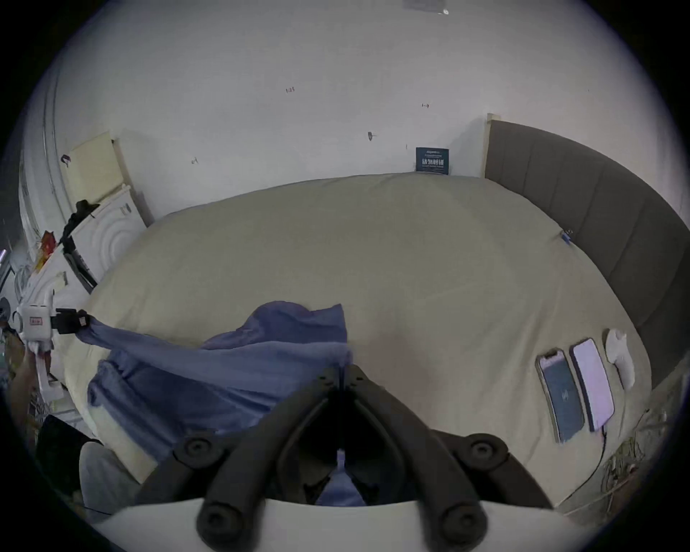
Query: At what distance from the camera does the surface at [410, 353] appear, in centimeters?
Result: 24.9 centimeters.
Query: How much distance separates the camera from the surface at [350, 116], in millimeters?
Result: That's 740 millimeters.
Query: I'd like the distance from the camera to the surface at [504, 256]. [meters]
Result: I'd say 0.346 meters.
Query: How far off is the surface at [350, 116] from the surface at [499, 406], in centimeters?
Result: Around 106.5 centimeters, point to point.
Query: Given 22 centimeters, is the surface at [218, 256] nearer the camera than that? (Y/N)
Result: N
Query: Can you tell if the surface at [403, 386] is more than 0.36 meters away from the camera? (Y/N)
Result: N
